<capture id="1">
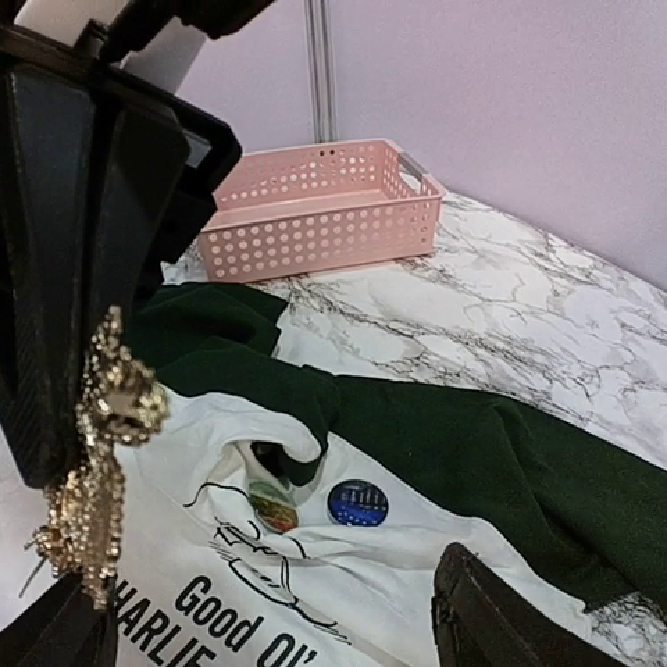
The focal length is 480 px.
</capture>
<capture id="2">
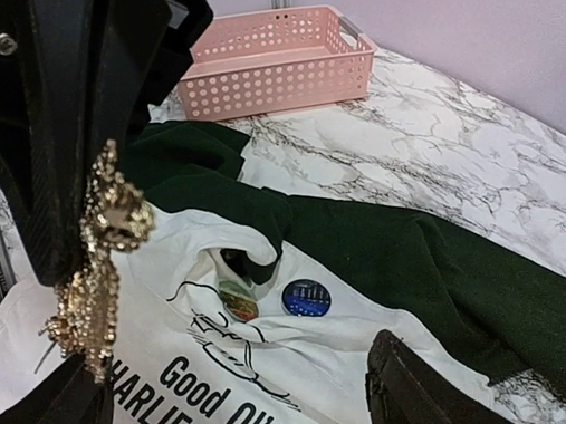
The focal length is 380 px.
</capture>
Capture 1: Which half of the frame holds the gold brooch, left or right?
left
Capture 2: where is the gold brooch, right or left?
left
